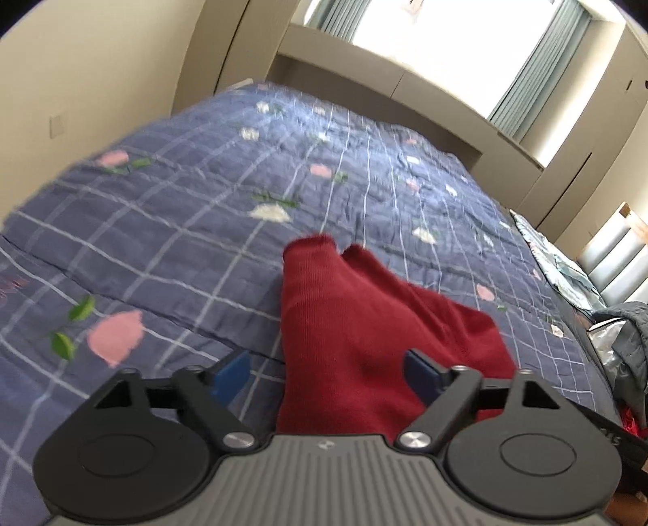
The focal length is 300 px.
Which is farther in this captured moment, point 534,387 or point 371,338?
point 371,338

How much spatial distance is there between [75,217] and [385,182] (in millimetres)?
585

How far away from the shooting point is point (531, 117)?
167.7 cm

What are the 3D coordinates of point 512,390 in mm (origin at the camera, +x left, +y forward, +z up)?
(-59, 78, -35)

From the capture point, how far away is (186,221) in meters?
0.29

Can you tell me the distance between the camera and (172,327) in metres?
0.20

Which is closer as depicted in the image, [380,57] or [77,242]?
[77,242]

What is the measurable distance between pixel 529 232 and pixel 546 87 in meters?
1.56

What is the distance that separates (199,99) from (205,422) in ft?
6.34

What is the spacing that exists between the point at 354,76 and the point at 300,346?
1.67 metres

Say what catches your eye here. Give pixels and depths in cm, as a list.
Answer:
- red garment (365, 332): 20.8 cm
- blue checked quilt (182, 227): 28.1 cm

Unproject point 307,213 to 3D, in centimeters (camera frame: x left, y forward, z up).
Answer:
(2.8, 39.6, 8.9)

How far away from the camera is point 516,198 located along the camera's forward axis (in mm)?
1731

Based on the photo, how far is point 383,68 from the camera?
132.2 cm

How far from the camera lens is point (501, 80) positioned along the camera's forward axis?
1569mm

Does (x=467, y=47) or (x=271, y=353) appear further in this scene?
(x=467, y=47)

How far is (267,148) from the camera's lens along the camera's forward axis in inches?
19.82

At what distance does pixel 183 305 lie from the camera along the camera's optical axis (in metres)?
0.22
